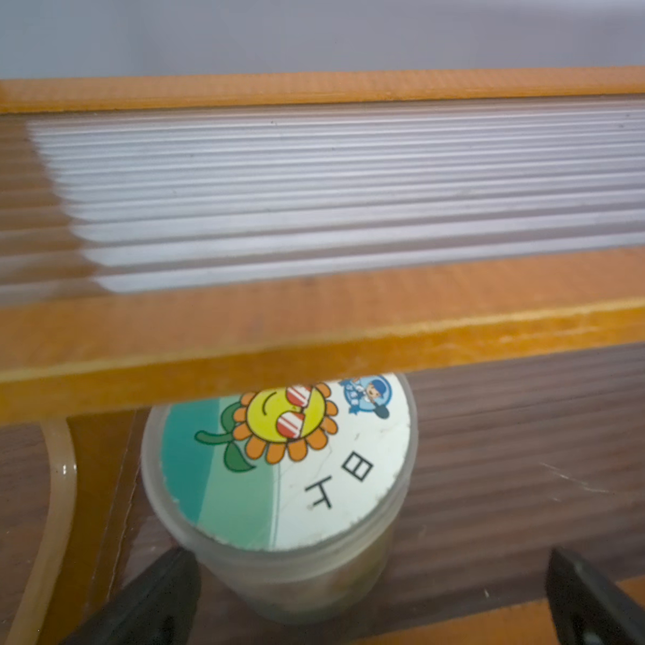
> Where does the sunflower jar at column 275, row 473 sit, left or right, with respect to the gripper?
left
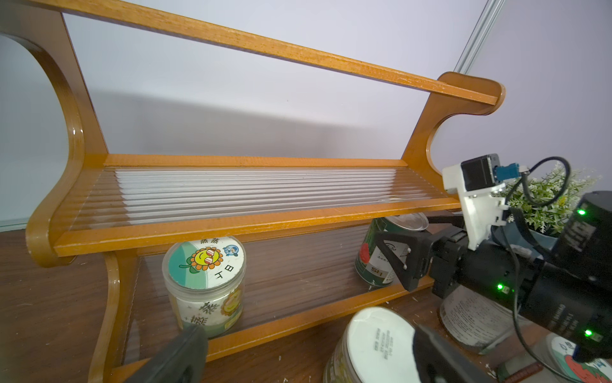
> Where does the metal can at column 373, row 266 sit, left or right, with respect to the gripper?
right
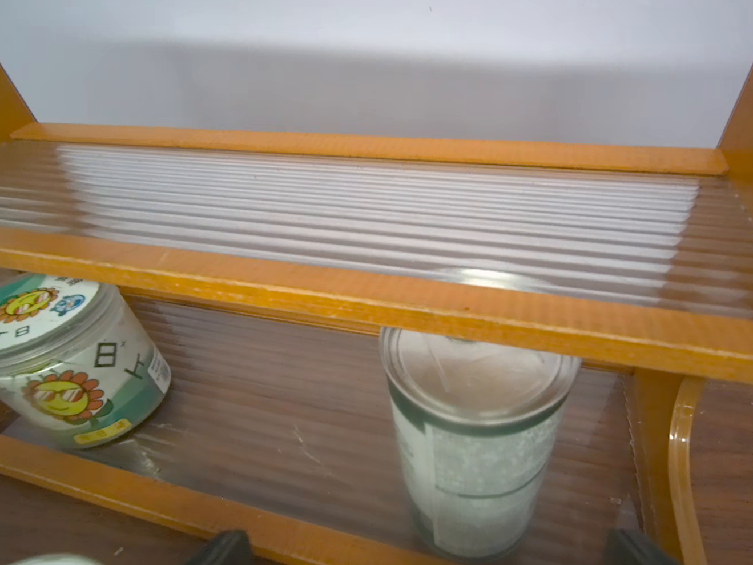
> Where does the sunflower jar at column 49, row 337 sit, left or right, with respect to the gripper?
left
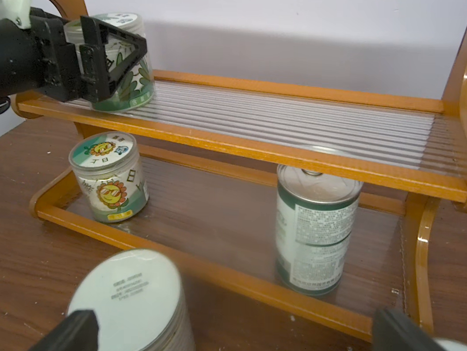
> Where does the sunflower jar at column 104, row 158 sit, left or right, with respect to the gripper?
left
